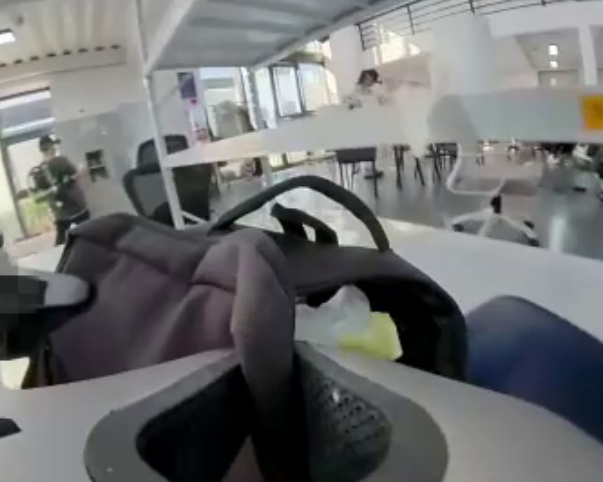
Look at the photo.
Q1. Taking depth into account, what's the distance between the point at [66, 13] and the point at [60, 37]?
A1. 2.0 ft

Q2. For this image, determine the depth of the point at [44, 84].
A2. 8.4 ft

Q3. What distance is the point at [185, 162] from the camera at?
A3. 2.9 ft

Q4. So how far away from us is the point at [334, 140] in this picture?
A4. 1.3 ft

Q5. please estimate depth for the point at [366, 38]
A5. 19.8 ft

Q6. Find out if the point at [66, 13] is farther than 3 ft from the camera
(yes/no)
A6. Yes

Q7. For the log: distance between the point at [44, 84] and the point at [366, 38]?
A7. 23.4 ft

